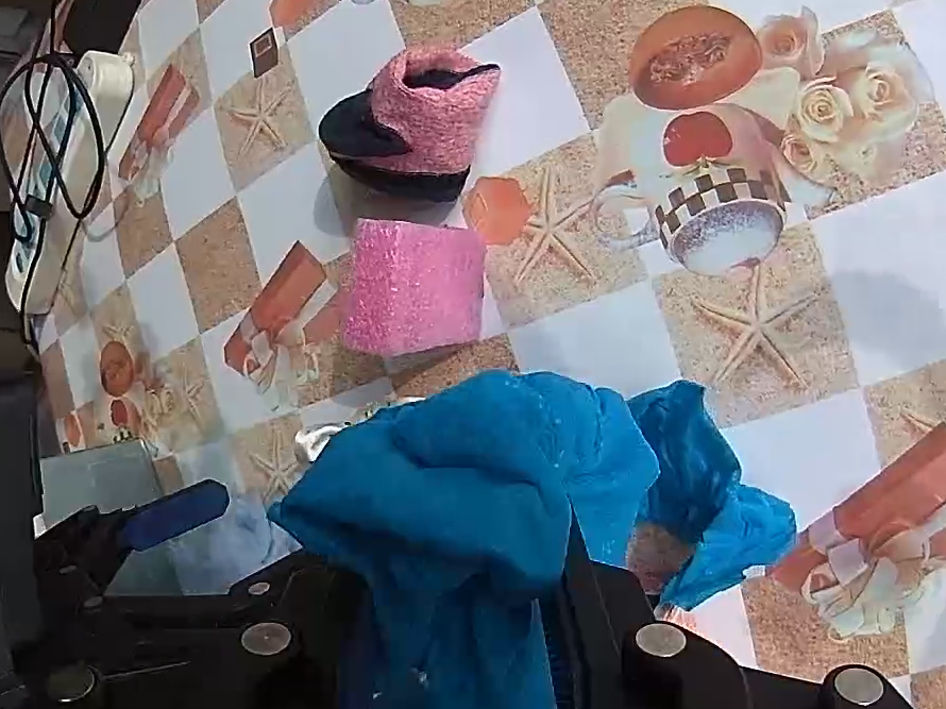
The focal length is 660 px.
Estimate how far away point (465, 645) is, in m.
0.11
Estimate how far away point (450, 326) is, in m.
0.26
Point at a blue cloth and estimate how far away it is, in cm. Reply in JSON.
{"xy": [738, 528], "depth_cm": 20.6}
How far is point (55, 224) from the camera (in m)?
0.43
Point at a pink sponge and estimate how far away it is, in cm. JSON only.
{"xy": [414, 274], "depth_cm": 22.9}
